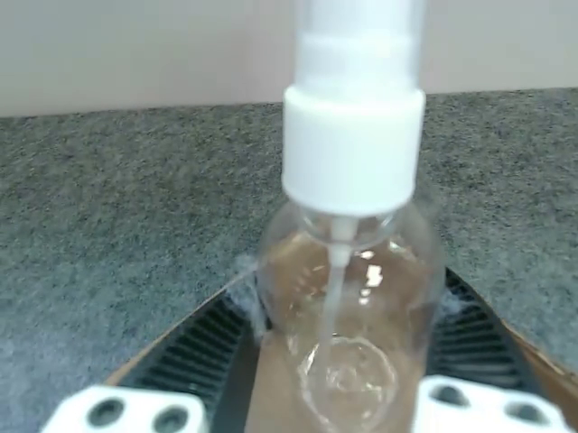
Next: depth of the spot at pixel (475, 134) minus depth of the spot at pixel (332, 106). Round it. 15 centimeters
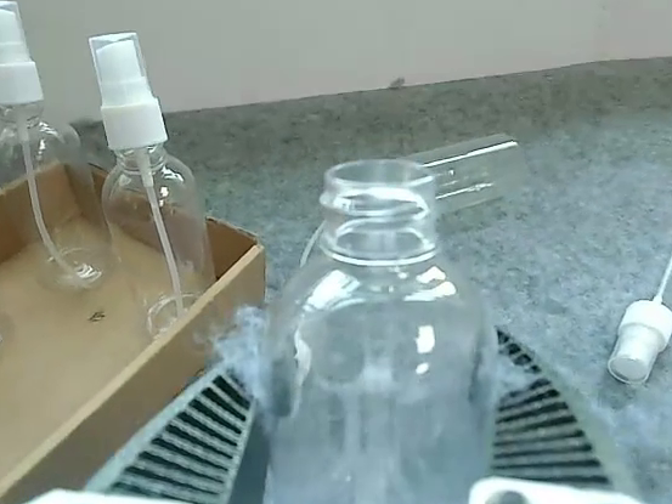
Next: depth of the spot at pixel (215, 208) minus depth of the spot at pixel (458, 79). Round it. -16 centimeters
